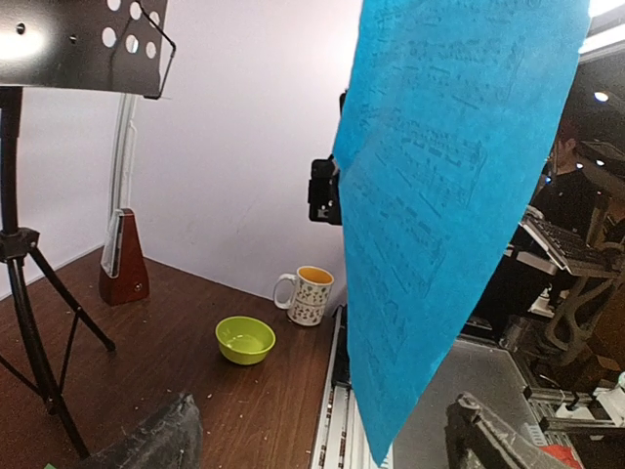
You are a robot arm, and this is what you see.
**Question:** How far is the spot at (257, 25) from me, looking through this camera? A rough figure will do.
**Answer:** I'd estimate 691 mm.

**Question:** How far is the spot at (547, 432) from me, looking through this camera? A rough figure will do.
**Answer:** I'd estimate 526 mm.

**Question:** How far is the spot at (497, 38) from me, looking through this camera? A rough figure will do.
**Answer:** I'd estimate 91 mm.

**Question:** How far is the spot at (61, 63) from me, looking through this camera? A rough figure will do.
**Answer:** I'd estimate 187 mm.

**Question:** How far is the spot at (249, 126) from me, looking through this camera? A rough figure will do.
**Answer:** I'd estimate 776 mm.

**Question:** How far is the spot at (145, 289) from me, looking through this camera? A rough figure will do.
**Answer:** I'd estimate 668 mm.

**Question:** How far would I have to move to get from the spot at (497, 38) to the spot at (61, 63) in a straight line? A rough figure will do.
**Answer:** The distance is about 308 mm.

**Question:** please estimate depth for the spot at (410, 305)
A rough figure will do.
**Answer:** It's about 134 mm away.

